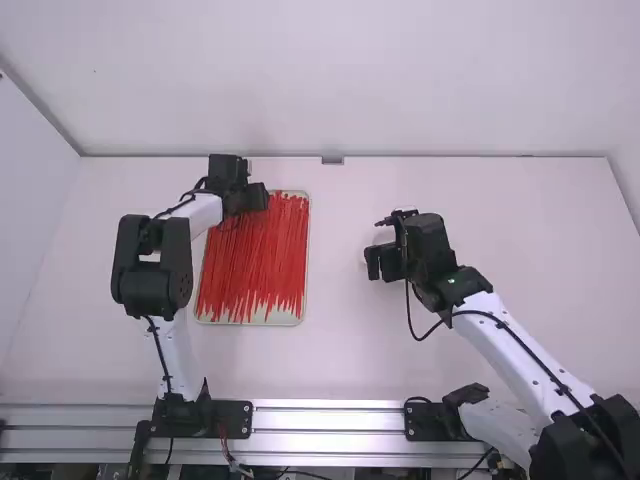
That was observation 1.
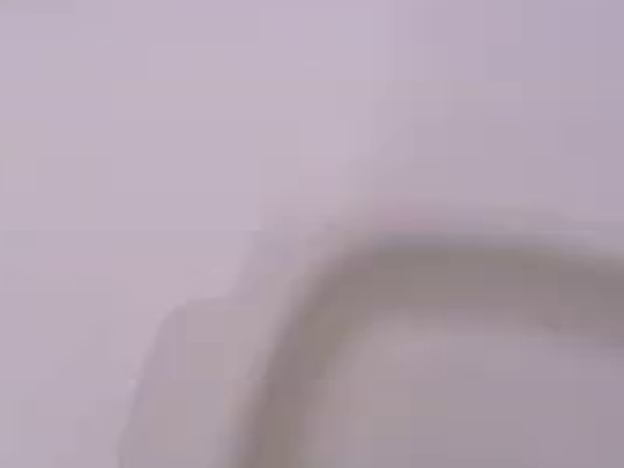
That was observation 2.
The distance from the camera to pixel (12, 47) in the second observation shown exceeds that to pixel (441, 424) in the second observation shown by 5.5 centimetres.
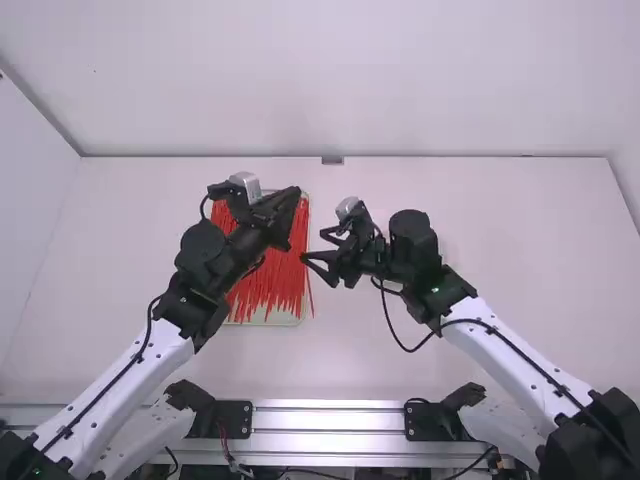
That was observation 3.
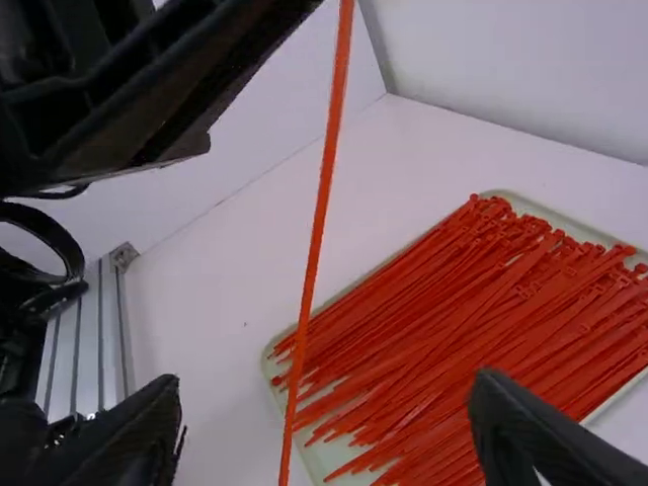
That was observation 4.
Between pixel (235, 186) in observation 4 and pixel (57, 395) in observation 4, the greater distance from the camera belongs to pixel (235, 186) in observation 4.
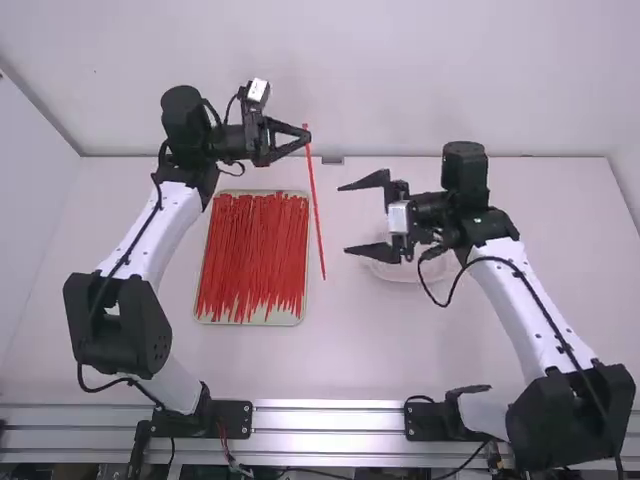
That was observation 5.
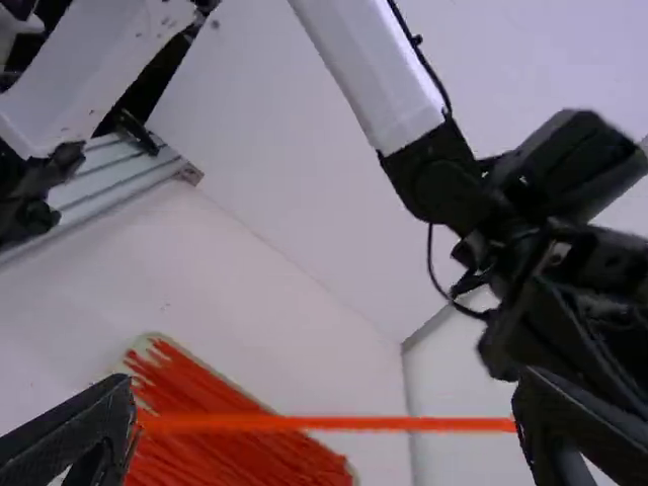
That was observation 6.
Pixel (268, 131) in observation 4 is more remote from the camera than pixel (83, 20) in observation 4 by 70.0 centimetres.
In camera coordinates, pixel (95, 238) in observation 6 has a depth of 57.7 centimetres.
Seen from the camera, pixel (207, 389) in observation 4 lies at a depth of 47.2 centimetres.
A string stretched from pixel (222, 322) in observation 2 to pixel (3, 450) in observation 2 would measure 8.6 centimetres.
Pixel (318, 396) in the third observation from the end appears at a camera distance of 40.8 centimetres.
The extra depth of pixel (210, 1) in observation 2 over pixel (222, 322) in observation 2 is 9.3 centimetres.
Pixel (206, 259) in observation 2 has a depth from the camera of 28.9 centimetres.
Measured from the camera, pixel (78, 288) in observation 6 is 50.1 centimetres away.
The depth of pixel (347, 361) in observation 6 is 79.0 centimetres.
